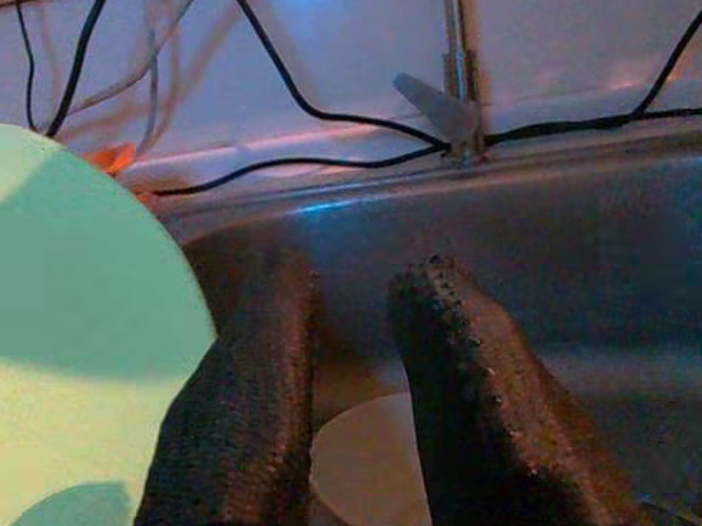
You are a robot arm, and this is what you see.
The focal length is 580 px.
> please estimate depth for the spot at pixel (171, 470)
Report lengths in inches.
2.4 inches
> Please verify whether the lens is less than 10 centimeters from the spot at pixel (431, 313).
Yes
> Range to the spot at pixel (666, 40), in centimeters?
46.7 centimeters
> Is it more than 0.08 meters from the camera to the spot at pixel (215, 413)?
No
